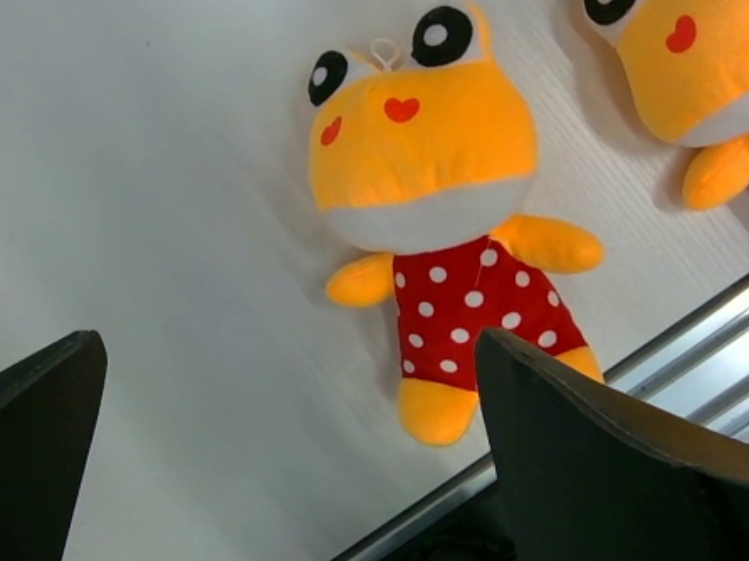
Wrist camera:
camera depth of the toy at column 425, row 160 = 0.28 m.
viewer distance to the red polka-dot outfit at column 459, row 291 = 0.30 m.
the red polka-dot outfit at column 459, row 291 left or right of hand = Right.
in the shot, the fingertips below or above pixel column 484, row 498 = Above.
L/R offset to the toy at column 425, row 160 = 0.06 m right.
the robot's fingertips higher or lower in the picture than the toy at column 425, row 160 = Lower.
